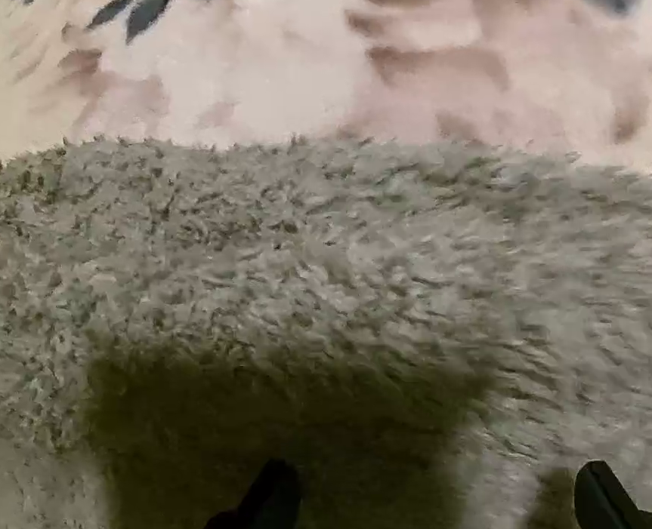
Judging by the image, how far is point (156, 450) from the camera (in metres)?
0.15

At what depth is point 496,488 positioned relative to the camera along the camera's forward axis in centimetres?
13.1

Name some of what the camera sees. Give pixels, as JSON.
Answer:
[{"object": "floral bedspread", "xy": [431, 19]}, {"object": "grey fleece pants", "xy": [431, 299]}]

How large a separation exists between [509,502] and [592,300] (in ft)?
0.24

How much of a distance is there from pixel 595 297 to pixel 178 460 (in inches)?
6.19

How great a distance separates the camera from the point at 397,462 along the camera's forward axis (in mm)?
140

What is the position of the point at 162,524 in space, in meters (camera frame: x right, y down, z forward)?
(-0.066, 0.090, 0.146)

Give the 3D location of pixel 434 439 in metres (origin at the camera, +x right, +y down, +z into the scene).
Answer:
(0.034, 0.056, 0.139)

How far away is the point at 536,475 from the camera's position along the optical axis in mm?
129

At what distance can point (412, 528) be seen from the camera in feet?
0.44

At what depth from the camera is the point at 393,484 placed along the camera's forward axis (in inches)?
5.43

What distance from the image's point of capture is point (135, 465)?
0.507ft

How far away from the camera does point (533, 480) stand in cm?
12.9

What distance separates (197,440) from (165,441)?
14 mm

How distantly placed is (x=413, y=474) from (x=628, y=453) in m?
0.07
